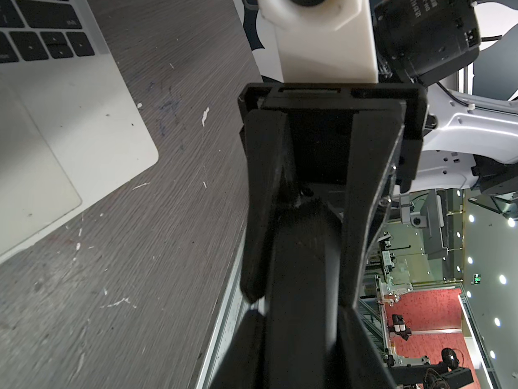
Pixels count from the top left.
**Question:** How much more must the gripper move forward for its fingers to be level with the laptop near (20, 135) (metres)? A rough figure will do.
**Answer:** 0.10 m.

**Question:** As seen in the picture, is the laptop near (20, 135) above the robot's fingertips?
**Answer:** Yes.

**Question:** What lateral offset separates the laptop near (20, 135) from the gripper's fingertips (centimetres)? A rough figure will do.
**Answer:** Left: 17 cm.

